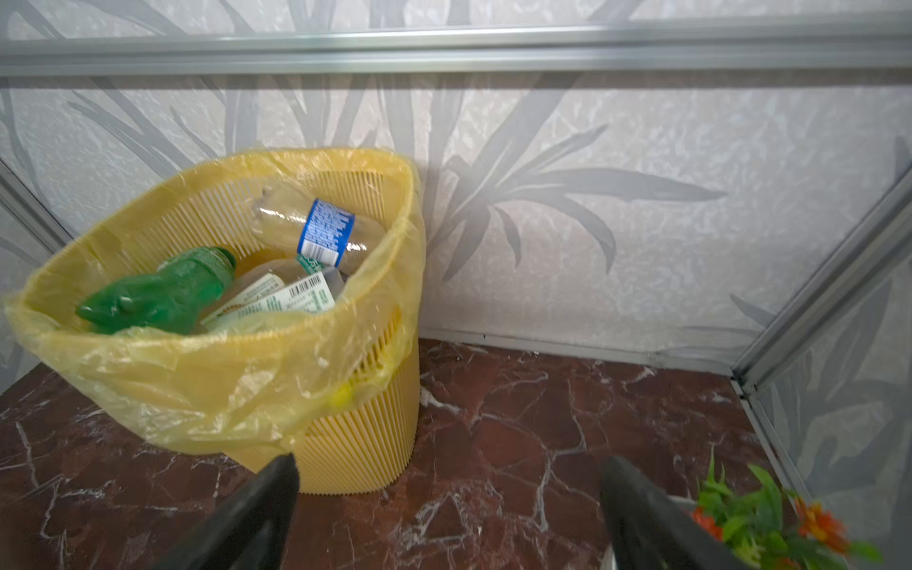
Q1. distance from camera to the green bottle at (163, 299)?
A. 74.8 cm
B. 43.7 cm
C. 25.5 cm
A1. C

Q2. Tell me which way, left or right, the TCP should go for the blue-capped bottle at (299, 224).
A. left
B. right
A2. A

Q3. Give me the range from the camera to the blue-capped bottle at (299, 224).
A. 107.2 cm
B. 57.1 cm
C. 30.4 cm
D. 201.3 cm
A3. C

Q4. Left or right of the gripper: the green bottle at (163, 299)?
A. right
B. left
A4. B

Q5. How far above or below the gripper's pointing line does the blue-capped bottle at (299, 224) sit in the in-hand camera?
A5. 0.1 cm up

